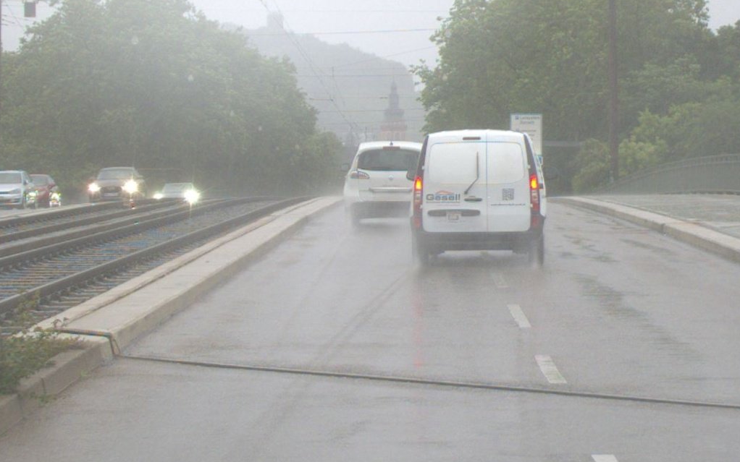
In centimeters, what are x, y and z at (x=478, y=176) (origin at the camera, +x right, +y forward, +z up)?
(137, 3145, 69)

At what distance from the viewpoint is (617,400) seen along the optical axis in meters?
15.9

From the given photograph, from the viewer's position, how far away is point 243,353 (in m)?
19.9

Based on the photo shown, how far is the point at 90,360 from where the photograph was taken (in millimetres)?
17113

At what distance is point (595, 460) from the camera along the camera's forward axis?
12974 mm

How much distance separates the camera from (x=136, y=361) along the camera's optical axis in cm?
1916

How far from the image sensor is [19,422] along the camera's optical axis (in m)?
13.7

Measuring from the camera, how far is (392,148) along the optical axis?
46311 millimetres

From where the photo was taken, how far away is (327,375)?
1783cm

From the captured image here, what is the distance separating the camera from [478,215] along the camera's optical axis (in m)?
31.4

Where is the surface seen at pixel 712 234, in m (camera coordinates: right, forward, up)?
(5.45, 39.37, -0.06)

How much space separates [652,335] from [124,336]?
4.94 m

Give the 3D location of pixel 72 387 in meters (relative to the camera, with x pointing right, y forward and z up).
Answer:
(-1.87, 15.67, -0.98)

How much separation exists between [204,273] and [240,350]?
927 cm
